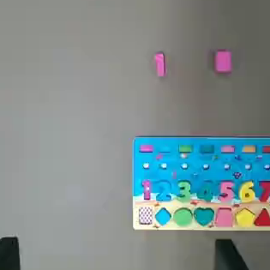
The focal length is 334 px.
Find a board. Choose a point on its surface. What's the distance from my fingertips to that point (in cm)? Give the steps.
Where the fingertips would meet: pixel (119, 243), depth: about 15.6 cm
Board: pixel (256, 182), depth: about 61.6 cm
Forward = object depth - fingertip depth = 61.6 - 15.6 = 46.0 cm
Right of the fingertips: about 23.1 cm
Down from the fingertips: about 3.5 cm
Straight-line distance = sqrt(forward^2 + right^2 + down^2) = sqrt(46.0^2 + 23.1^2 + 3.5^2) = 51.6 cm
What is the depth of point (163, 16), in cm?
56.7
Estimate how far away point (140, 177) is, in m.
0.617
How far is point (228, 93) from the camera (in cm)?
59.0
